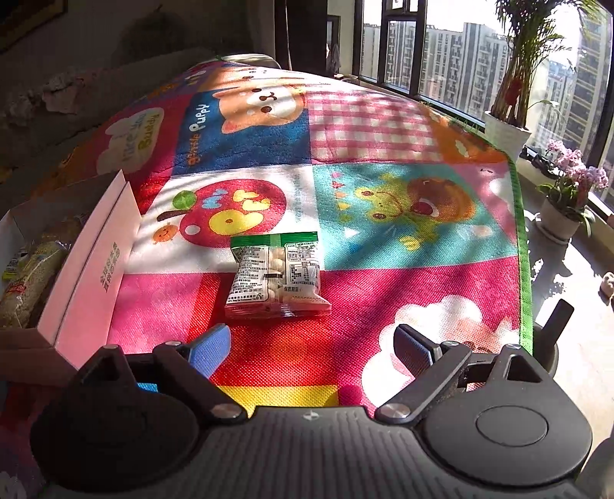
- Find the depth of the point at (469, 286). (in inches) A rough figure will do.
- 9 inches.
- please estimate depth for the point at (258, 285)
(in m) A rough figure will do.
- 0.20 meters.
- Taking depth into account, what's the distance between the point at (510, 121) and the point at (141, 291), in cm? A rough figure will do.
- 193 centimeters.
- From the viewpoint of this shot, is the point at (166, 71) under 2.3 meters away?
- Yes.
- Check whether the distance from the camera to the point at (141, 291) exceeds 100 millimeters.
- Yes.
